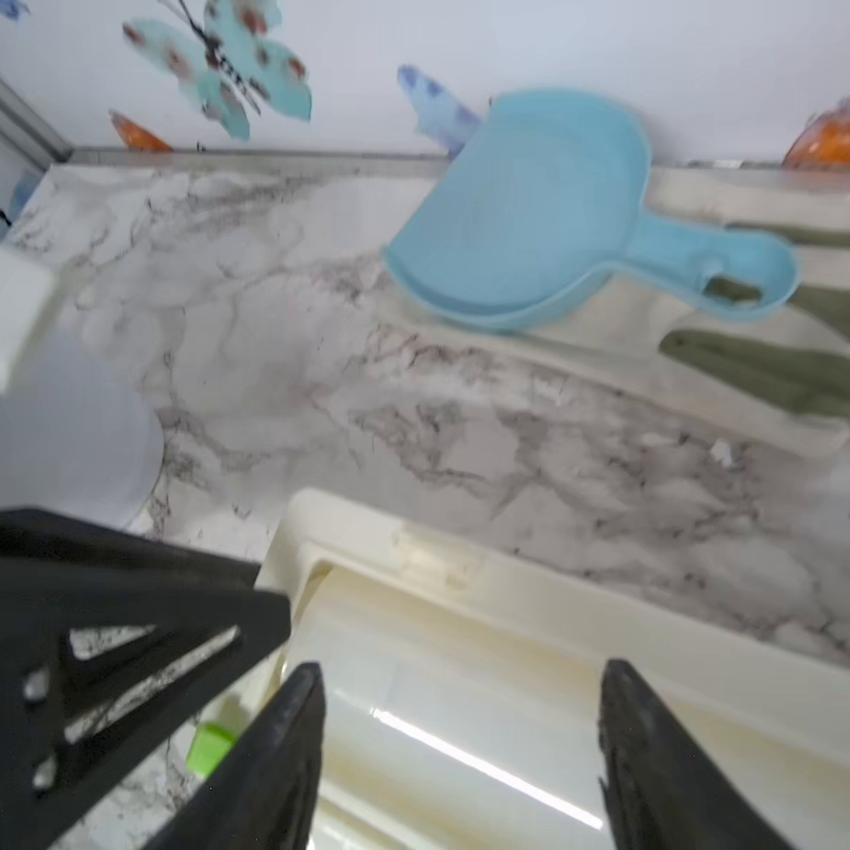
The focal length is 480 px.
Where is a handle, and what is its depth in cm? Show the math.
Position in the image: (679, 255)
Opposite edges: (634, 225), (790, 297)
Span in pixels = √((790 - 634)² + (297 - 225)²) = 172 px
Physical span ≈ 7.4 cm
Depth = focal length · physical span / span in pixels = 480 · 7.4 / 172 = 20.7 cm
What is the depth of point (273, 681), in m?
0.149
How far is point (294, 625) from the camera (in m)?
0.162
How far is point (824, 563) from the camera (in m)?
0.194
